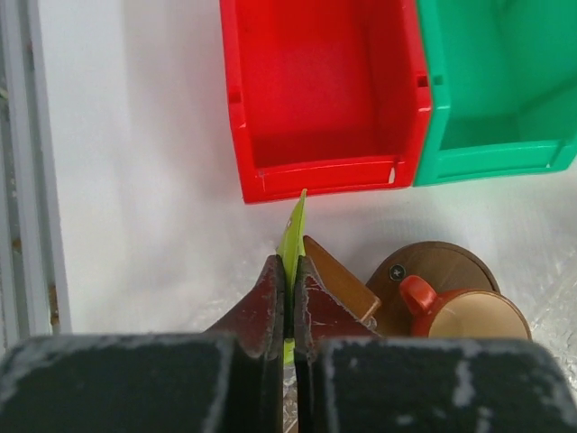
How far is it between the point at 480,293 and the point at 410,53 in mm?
148

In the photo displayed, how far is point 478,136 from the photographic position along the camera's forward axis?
309 mm

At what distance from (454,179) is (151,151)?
0.741 ft

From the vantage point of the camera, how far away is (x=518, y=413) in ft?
0.10

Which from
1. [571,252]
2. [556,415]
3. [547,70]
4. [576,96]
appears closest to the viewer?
[556,415]

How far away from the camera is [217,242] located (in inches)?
11.51

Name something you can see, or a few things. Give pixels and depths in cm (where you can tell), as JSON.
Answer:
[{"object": "red bin", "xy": [323, 89], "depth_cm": 30.6}, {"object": "green tube", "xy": [297, 221]}]

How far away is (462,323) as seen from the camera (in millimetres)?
216

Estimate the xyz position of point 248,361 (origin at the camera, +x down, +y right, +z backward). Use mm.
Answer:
(15, -4, -41)

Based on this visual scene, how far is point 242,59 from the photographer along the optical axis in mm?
230

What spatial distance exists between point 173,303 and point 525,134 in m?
0.30

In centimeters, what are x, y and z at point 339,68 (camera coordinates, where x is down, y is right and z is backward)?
(-11.9, 4.1, -30.9)

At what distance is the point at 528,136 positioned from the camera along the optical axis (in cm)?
30.3

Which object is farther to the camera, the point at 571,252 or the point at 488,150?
the point at 571,252

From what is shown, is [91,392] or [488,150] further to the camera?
[488,150]

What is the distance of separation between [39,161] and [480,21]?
383mm

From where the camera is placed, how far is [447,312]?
0.709 ft

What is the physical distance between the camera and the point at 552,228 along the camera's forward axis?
309 mm
